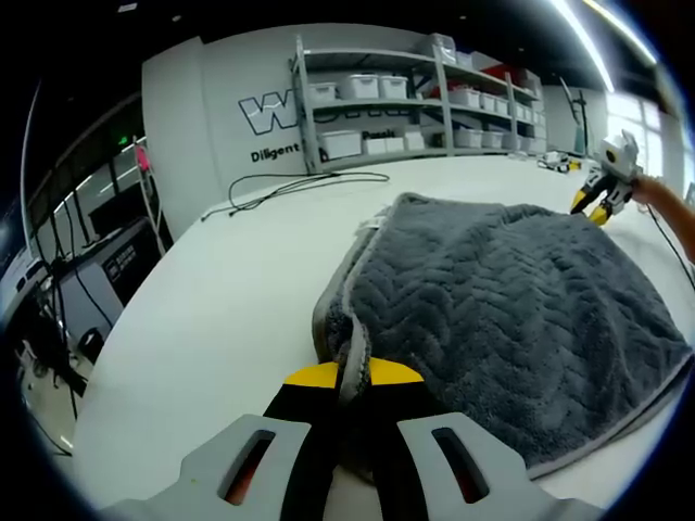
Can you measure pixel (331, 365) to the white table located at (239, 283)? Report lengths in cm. 17 cm
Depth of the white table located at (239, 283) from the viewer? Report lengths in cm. 23 cm
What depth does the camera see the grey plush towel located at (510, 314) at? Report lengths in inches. 4 in
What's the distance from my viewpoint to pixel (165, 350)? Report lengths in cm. 14 cm
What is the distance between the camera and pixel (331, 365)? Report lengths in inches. 4 in
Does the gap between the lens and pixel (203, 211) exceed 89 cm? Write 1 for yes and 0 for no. 1
